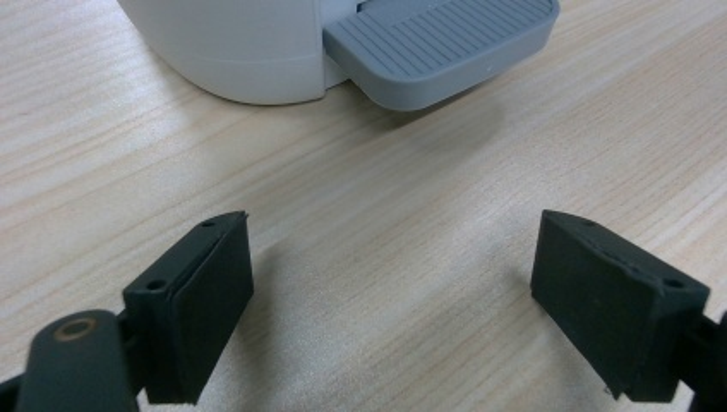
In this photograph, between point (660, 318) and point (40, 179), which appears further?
point (40, 179)

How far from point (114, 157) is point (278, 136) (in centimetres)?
5.6

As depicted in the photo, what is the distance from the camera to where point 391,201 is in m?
0.120

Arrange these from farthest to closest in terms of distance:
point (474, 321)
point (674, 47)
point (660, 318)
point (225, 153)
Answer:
point (674, 47), point (225, 153), point (474, 321), point (660, 318)

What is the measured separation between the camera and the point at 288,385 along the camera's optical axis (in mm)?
94

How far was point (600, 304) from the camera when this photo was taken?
0.069 meters

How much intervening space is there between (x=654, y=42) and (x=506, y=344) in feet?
0.503

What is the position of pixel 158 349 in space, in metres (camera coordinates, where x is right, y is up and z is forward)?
(-0.035, -0.024, 0.063)

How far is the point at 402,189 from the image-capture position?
12.3 cm

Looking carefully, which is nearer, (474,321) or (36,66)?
(474,321)

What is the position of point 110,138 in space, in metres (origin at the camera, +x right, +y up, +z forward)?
(-0.090, 0.024, 0.131)

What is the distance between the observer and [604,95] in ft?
0.477

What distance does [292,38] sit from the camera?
0.109 meters

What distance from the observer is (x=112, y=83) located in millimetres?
144

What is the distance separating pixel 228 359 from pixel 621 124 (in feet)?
0.510

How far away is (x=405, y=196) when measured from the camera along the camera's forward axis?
0.399ft

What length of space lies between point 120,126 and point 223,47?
0.175ft
